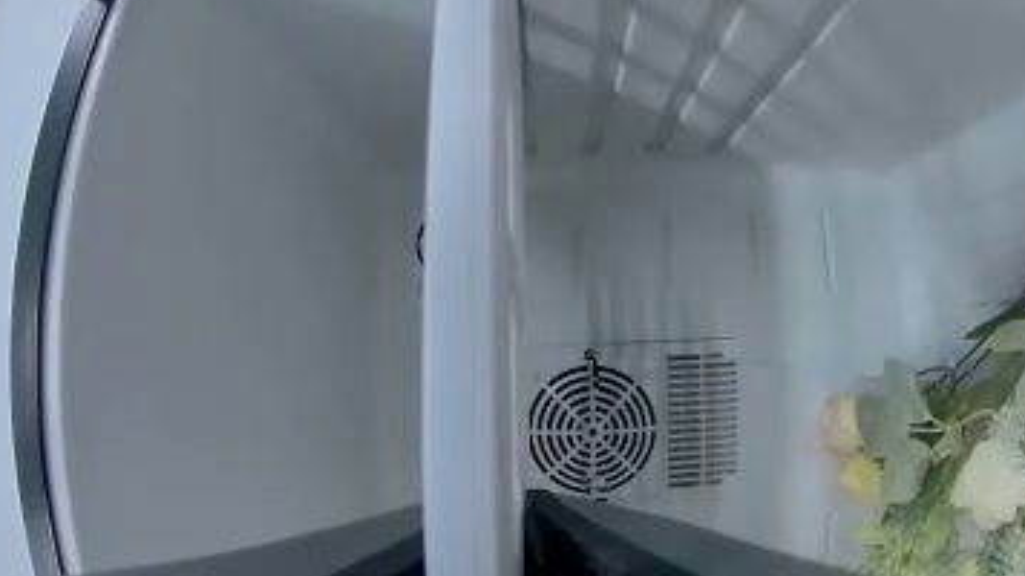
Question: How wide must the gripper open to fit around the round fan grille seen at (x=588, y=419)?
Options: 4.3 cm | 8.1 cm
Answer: 8.1 cm

